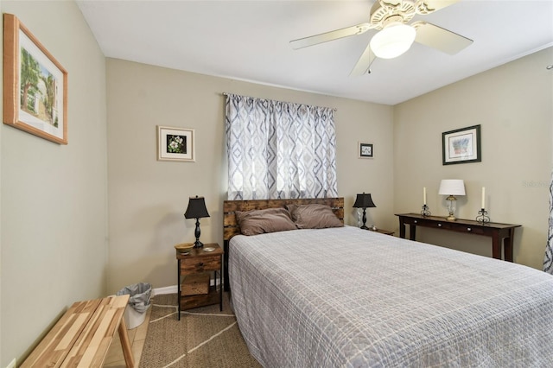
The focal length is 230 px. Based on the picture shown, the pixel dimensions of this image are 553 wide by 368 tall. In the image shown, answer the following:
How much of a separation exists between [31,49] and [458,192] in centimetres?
404

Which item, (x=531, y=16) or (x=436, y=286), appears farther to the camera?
(x=531, y=16)

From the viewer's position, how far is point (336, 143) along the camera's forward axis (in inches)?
147

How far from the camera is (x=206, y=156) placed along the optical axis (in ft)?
9.65

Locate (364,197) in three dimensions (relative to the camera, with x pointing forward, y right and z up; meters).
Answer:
(3.54, 1.33, -0.20)

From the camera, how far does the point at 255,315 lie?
1713mm

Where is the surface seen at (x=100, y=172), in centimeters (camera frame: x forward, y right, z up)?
(230, -173, 11)

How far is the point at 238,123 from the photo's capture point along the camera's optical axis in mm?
3021

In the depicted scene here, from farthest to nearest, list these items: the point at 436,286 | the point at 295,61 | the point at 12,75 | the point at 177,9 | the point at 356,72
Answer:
the point at 295,61 → the point at 356,72 → the point at 177,9 → the point at 436,286 → the point at 12,75

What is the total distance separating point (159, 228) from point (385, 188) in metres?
3.63

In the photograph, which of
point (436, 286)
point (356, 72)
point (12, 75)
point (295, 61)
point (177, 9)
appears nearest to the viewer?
point (12, 75)

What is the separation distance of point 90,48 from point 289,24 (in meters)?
1.76

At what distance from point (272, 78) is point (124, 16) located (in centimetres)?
164

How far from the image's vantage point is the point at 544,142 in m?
2.43

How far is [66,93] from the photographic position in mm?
1480

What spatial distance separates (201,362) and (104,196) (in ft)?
6.10

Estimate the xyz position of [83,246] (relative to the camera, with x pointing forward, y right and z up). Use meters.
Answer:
(1.79, -1.47, -0.48)

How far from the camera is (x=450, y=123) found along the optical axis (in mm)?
3311

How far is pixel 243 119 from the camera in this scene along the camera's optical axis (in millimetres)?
3062

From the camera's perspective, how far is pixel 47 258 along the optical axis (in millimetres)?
1264

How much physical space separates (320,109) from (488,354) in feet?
10.2

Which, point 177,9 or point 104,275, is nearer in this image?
point 177,9

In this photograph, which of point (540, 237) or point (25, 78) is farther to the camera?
point (540, 237)
